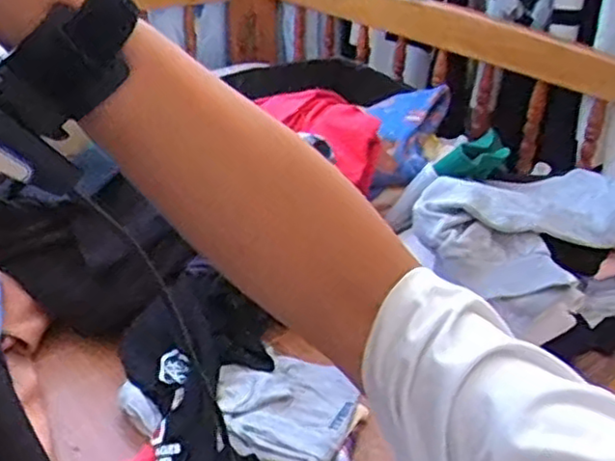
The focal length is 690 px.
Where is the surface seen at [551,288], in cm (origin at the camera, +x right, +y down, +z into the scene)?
(29.7, 7.1, 83.5)

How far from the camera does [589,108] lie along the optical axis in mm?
1092

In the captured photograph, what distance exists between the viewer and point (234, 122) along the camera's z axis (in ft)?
0.980

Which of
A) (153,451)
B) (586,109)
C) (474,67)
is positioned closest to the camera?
(153,451)

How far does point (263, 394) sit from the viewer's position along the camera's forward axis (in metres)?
0.772

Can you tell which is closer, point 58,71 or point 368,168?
point 58,71

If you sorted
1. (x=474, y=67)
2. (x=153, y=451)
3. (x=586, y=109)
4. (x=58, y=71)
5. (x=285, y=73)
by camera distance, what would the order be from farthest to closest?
(x=285, y=73) → (x=474, y=67) → (x=586, y=109) → (x=153, y=451) → (x=58, y=71)

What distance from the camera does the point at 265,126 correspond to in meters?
0.307

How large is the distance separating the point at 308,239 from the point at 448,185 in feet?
2.053

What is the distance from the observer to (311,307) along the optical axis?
0.332m

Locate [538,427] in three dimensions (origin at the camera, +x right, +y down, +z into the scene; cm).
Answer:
(9.1, 7.8, 27.2)

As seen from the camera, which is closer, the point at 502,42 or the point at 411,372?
the point at 411,372

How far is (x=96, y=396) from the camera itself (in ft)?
2.708

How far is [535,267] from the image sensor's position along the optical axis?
0.861 m

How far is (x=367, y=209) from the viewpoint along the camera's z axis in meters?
0.335

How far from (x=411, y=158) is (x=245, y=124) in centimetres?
72.2

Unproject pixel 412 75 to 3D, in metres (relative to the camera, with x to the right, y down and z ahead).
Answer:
(0.223, -0.329, 1.463)

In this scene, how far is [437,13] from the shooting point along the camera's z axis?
4.163 ft

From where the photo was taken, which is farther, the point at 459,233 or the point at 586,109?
the point at 586,109

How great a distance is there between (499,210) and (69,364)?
0.581m

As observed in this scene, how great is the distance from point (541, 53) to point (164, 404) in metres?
0.791

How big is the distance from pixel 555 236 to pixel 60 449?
65.8cm

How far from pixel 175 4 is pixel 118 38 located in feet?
4.590
